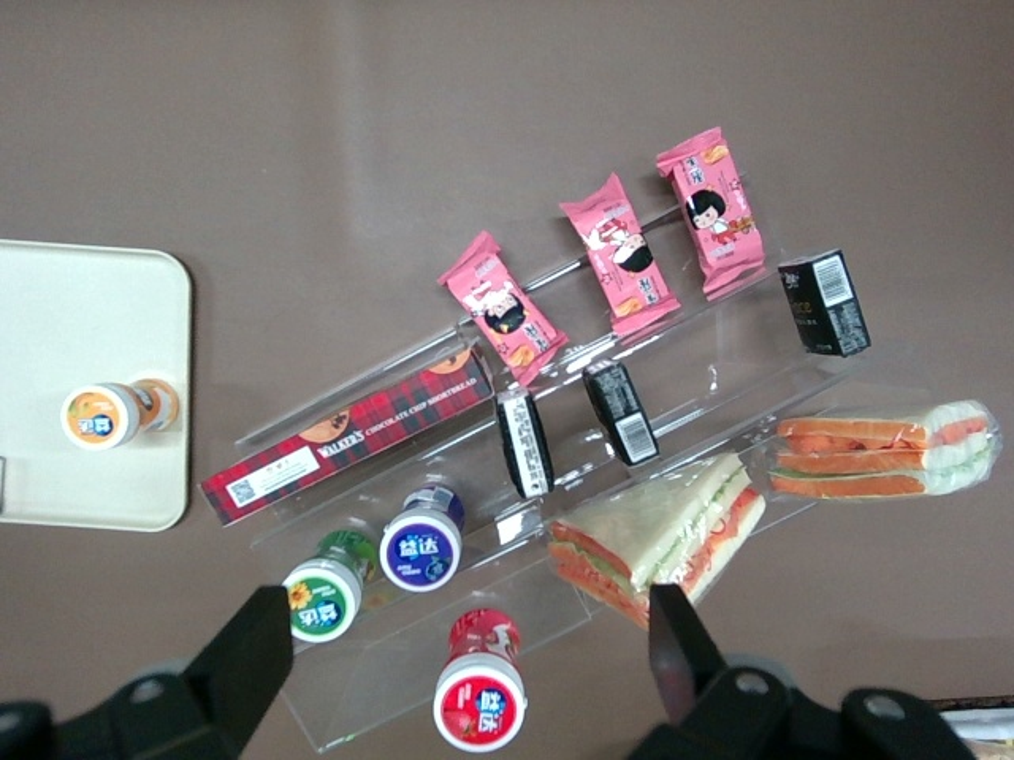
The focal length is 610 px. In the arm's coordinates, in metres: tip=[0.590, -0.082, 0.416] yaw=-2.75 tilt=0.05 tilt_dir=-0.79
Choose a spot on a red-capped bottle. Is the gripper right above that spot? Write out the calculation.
Red-capped bottle: at (480, 699)
Spot straight below the gripper: (510, 422)
Error right in the picture ≈ -0.018 m
Error up in the picture ≈ -0.155 m
Picture right, in the arm's axes = (cos(yaw), sin(yaw)) = (cos(-2.75), sin(-2.75)) = (-0.924, -0.382)
Picture up, in the arm's axes = (-sin(yaw), cos(yaw)) = (0.382, -0.924)
Move = error right × picture right + error up × picture up = -0.018 × (-0.924, -0.382) + (-0.155) × (0.382, -0.924) = (-0.043, 0.150) m
Goal = tip + move = (0.590, -0.082) + (-0.043, 0.150) = (0.547, 0.068) m
Distance to move = √((-0.043)² + 0.150²) = 0.156 m
Lined up (within 0.02 m)? 0.156 ≥ 0.02, so no
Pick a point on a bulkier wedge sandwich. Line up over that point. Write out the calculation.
Bulkier wedge sandwich: at (659, 532)
Spot straight below the gripper: (510, 422)
Error right in the picture ≈ 0.089 m
Error up in the picture ≈ -0.054 m
Picture right, in the arm's axes = (cos(yaw), sin(yaw)) = (cos(-2.75), sin(-2.75)) = (-0.924, -0.382)
Picture up, in the arm's axes = (-sin(yaw), cos(yaw)) = (0.382, -0.924)
Move = error right × picture right + error up × picture up = 0.089 × (-0.924, -0.382) + (-0.054) × (0.382, -0.924) = (-0.103, 0.016) m
Goal = tip + move = (0.590, -0.082) + (-0.103, 0.016) = (0.487, -0.066) m
Distance to move = √((-0.103)² + 0.016²) = 0.104 m
Lined up before the move (within 0.02 m)? 0.104 ≥ 0.02, so no
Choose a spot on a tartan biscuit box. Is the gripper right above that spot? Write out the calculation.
Tartan biscuit box: at (357, 442)
Spot straight below the gripper: (510, 422)
Error right in the picture ≈ -0.119 m
Error up in the picture ≈ -0.018 m
Picture right, in the arm's axes = (cos(yaw), sin(yaw)) = (cos(-2.75), sin(-2.75)) = (-0.924, -0.382)
Picture up, in the arm's axes = (-sin(yaw), cos(yaw)) = (0.382, -0.924)
Move = error right × picture right + error up × picture up = -0.119 × (-0.924, -0.382) + (-0.018) × (0.382, -0.924) = (0.103, 0.062) m
Goal = tip + move = (0.590, -0.082) + (0.103, 0.062) = (0.693, -0.020) m
Distance to move = √(0.103² + 0.062²) = 0.120 m
Lined up (within 0.02 m)? 0.120 ≥ 0.02, so no
